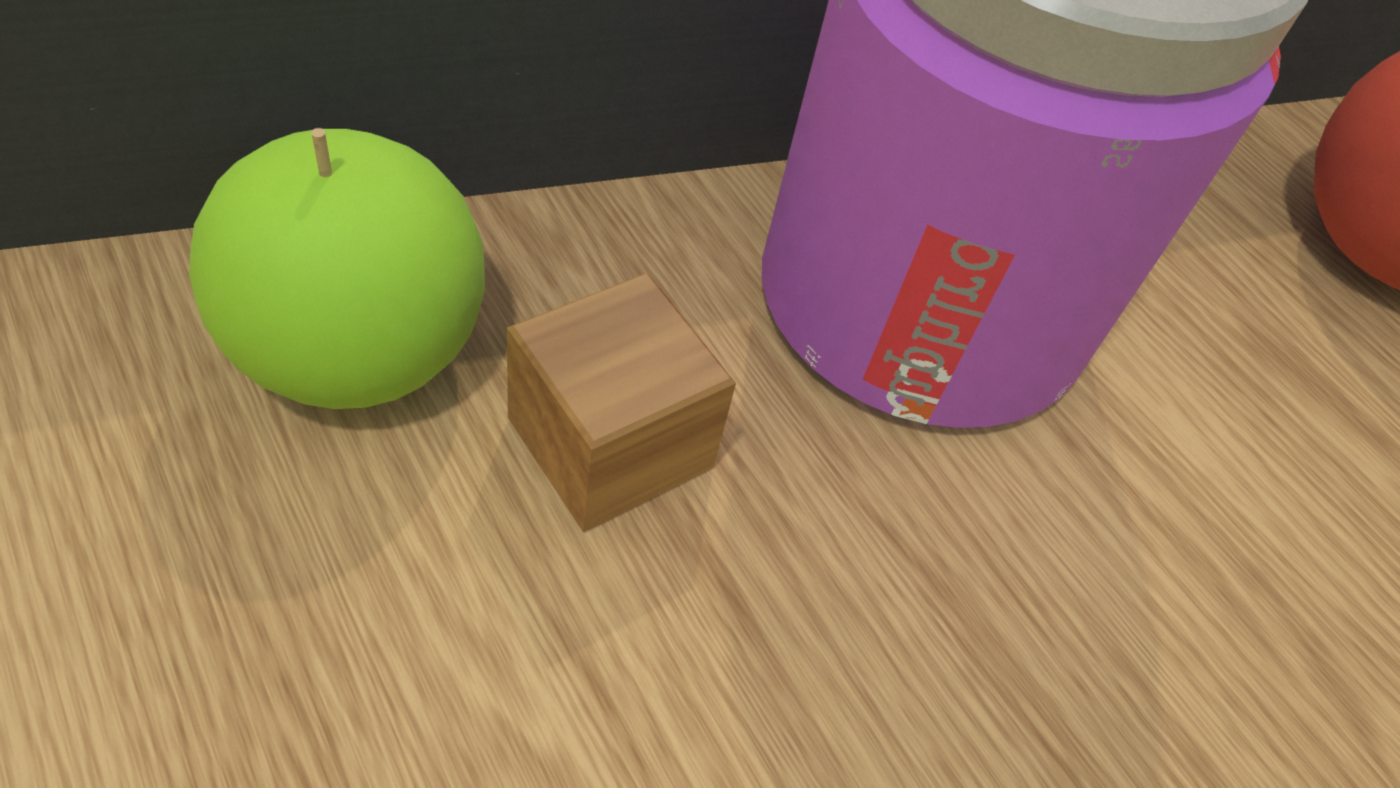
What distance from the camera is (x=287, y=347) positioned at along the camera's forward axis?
0.213m

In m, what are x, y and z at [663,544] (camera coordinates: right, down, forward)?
(-0.008, 0.033, 0.239)

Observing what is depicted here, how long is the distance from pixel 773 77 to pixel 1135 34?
12.8cm

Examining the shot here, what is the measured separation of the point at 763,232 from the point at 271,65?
0.427 ft

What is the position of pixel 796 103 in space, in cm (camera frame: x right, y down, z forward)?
(2.7, -8.1, 30.3)

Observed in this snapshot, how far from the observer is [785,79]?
0.968ft

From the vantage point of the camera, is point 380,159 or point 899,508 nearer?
point 380,159

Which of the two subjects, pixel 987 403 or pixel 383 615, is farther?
pixel 987 403

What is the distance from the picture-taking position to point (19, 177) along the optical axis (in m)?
0.248

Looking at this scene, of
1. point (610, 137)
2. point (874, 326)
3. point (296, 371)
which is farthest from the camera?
point (610, 137)

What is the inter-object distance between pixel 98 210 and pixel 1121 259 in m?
0.234

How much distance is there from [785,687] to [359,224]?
125 mm

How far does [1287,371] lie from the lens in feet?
0.973

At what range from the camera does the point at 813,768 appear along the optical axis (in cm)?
21.4

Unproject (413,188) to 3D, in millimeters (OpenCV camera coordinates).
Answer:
(-58, -41, 221)

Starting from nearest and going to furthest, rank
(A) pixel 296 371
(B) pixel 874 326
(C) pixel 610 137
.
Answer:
(A) pixel 296 371
(B) pixel 874 326
(C) pixel 610 137

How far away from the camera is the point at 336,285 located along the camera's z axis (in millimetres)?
209

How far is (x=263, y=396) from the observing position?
9.75 inches

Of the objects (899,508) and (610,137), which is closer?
(899,508)

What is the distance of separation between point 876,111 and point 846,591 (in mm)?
101

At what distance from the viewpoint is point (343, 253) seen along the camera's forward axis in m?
0.209

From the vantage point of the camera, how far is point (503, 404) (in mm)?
255

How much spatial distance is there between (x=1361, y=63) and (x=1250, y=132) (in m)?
0.049
